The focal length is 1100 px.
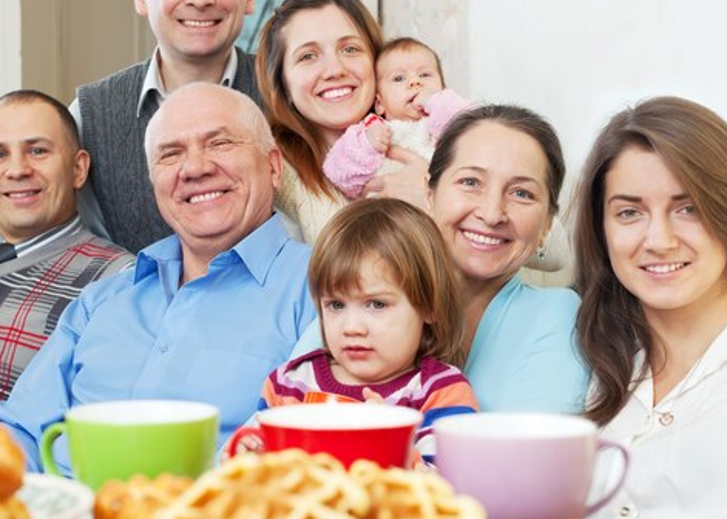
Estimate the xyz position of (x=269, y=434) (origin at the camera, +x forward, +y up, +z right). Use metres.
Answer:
(0.79, -0.13, -0.07)

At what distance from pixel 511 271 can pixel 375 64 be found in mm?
807

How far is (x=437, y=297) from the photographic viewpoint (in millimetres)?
1481

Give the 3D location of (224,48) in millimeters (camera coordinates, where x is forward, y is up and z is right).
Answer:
(2634, 505, -333)

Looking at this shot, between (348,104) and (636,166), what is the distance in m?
0.89

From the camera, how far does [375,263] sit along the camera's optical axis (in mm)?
1470

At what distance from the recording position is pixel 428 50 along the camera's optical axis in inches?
91.4

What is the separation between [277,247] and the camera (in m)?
1.85

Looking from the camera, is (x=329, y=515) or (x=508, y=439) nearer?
(x=329, y=515)

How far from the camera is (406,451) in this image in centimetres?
79

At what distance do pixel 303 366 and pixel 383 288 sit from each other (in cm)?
17

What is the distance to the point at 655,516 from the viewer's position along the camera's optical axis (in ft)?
4.52

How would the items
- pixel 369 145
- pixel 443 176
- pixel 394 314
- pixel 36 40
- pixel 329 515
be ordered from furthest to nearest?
pixel 36 40, pixel 369 145, pixel 443 176, pixel 394 314, pixel 329 515

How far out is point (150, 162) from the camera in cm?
198

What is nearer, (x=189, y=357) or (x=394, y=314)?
(x=394, y=314)

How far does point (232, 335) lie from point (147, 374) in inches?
5.9

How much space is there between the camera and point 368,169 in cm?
213

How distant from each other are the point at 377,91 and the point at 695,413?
1.14 m

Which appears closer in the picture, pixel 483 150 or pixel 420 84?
pixel 483 150

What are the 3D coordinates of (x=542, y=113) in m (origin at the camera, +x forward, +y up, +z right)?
(2.38, 0.31, 0.38)

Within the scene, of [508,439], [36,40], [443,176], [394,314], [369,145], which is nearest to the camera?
[508,439]

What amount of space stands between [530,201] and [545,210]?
0.04 metres

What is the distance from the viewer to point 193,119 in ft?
6.37
